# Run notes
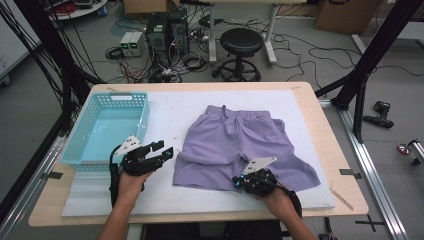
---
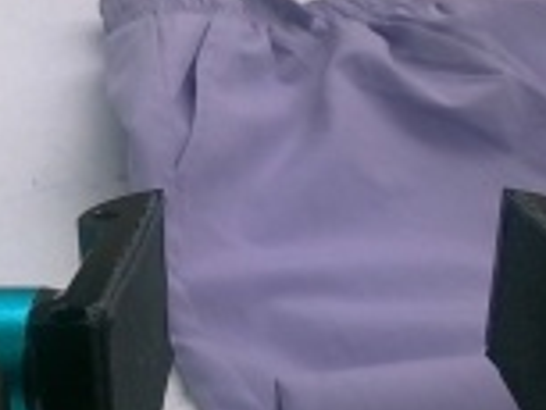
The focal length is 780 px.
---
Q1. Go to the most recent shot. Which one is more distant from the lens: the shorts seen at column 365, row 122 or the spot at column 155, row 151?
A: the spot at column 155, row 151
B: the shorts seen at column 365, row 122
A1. B

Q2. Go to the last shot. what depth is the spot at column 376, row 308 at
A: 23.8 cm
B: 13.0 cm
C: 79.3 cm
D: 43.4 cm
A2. A

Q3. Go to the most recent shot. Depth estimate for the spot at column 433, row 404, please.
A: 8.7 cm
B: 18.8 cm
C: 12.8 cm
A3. B

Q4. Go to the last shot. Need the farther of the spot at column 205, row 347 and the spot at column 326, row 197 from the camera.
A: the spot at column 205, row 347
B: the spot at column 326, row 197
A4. B

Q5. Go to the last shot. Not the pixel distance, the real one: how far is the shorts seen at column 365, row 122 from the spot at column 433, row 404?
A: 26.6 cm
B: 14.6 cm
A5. B

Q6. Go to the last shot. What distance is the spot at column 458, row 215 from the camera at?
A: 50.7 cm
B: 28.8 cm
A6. B

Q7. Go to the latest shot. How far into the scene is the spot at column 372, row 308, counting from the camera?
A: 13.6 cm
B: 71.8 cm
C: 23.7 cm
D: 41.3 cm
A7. C

